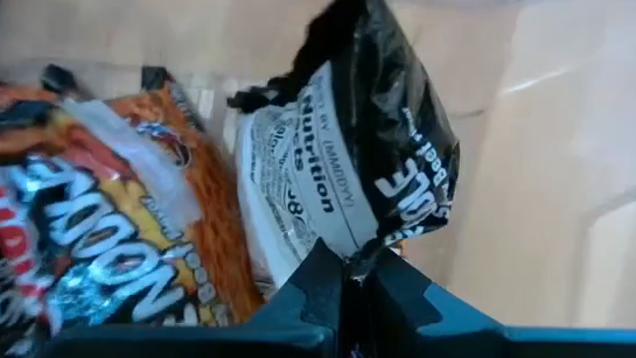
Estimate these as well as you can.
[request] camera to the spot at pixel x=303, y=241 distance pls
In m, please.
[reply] 0.101 m from the camera.
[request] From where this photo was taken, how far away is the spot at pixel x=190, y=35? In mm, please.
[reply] 187 mm or so.
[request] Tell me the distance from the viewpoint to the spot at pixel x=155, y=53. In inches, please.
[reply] Roughly 7.3 in.
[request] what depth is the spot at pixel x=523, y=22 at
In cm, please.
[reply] Maybe 20.4 cm.
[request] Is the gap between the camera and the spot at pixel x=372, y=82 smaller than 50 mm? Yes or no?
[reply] no
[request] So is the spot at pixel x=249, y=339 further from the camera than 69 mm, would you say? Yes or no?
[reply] no
